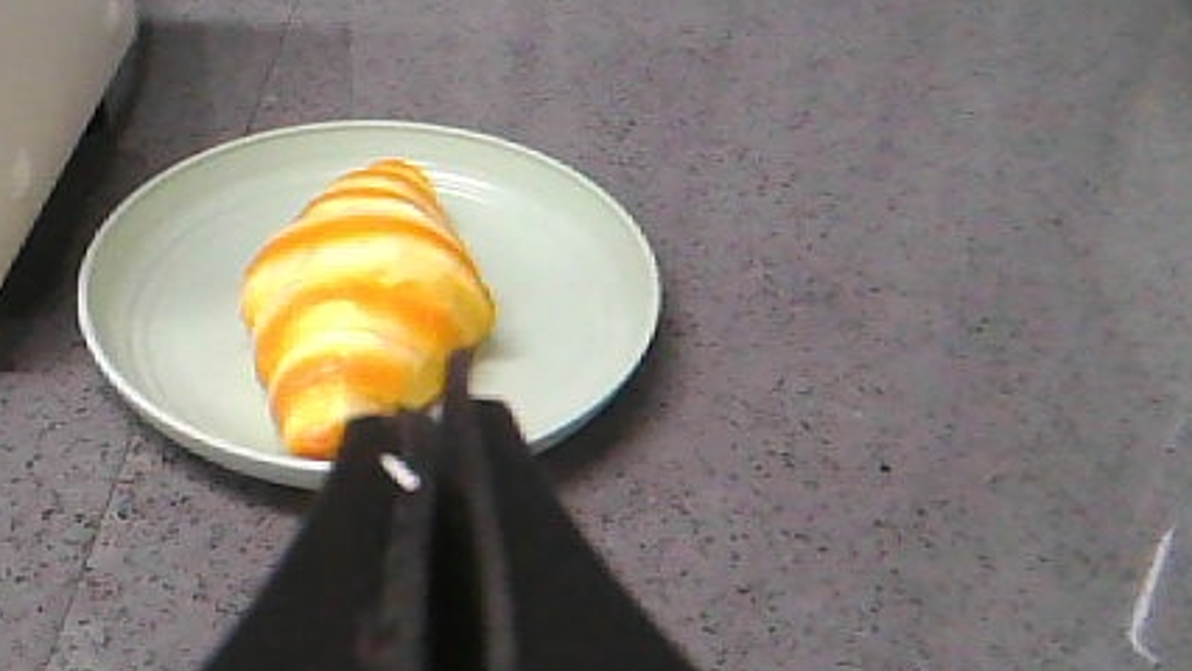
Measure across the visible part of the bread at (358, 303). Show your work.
Real span ≈ 7.7 cm
Edges: (256, 361), (466, 244)
Apparent span = √((466 − 256)² + (361 − 244)²) = 240 px
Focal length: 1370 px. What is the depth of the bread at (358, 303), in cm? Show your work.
Distance = focal length × real span / apparent span = 1370 × 7.7 / 240 = 44.0 cm
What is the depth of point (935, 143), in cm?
60.5
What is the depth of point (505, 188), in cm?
53.6
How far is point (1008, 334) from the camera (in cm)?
49.2
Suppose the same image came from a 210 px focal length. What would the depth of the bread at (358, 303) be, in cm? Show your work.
Distance = focal length × real span / apparent span = 210 × 7.7 / 240 = 6.7 cm
